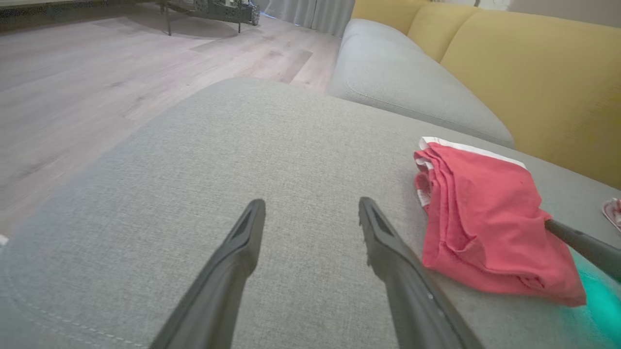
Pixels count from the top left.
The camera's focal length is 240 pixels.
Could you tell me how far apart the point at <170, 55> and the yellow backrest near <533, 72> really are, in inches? ~69.9 inches
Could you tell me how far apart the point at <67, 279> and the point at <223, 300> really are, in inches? ~7.0 inches
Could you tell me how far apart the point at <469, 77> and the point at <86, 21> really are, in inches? ~96.7 inches
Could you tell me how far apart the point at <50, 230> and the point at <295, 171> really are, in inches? ~8.4 inches
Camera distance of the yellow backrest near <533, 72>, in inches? ~28.7 inches
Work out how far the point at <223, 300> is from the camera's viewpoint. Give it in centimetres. ~6.4 centimetres
